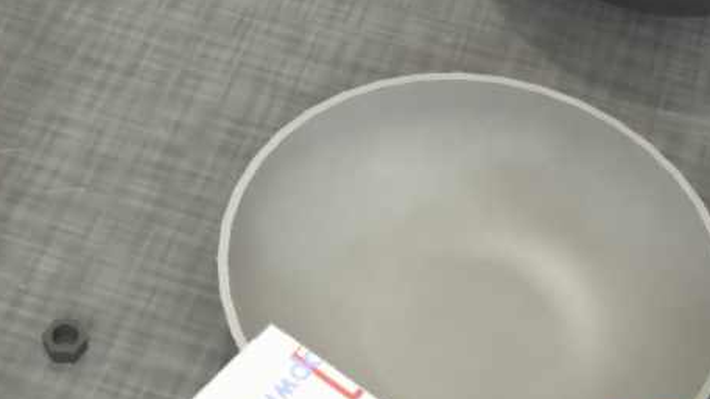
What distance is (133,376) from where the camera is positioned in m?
0.573

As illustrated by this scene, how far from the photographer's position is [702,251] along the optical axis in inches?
22.79

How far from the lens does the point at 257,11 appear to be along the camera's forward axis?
26.70 inches

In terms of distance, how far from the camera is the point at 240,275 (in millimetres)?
565

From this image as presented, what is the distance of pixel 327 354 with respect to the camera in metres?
0.579
